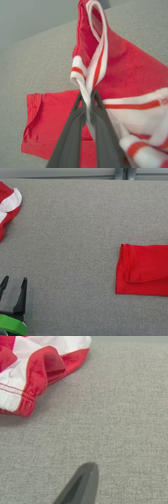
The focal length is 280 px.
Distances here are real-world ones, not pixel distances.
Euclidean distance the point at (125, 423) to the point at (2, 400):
0.090 m
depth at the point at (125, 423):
0.223 m
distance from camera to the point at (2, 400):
0.219 m
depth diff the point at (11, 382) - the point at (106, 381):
-0.053 m
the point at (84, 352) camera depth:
0.304 m
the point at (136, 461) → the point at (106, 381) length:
0.109 m
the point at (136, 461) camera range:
0.191 m
